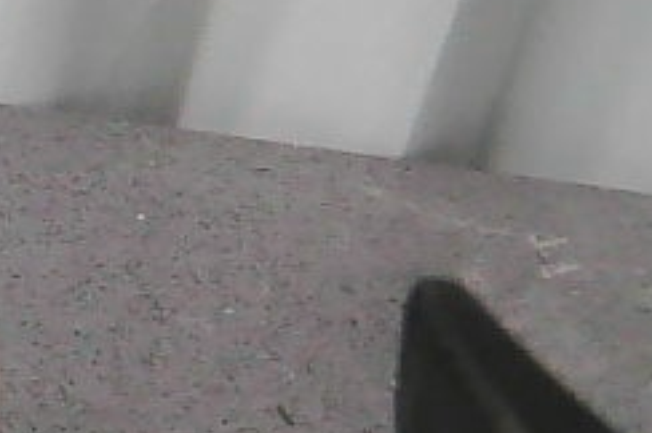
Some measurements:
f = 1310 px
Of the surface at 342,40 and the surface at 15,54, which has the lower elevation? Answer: The surface at 15,54.
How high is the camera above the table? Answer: Roughly 373 mm.
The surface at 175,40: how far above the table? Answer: Roughly 28 mm.
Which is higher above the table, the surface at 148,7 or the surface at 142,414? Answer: The surface at 148,7.
